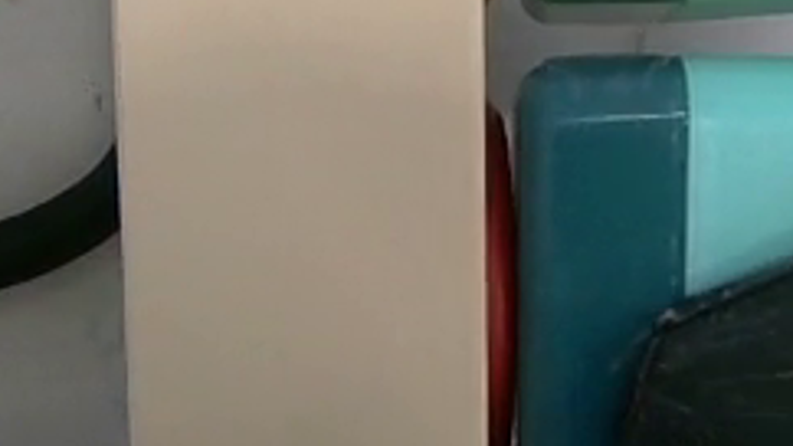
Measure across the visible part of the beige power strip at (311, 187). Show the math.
True size ≈ 2.7 cm
Endpoints: (122, 190), (482, 185)
Size in pixels = √((482 - 122)² + (190 - 185)²) = 360 px
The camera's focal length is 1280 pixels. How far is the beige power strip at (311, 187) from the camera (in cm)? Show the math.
Distance from the camera = focal length × true size / size in pixels = 1280 × 2.7 / 360 = 9.6 cm
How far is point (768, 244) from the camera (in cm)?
10.0
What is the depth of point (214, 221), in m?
0.097
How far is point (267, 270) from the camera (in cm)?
9.8
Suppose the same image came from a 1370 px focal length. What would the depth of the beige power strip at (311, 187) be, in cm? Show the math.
Distance from the camera = focal length × true size / size in pixels = 1370 × 2.7 / 360 = 10.3 cm
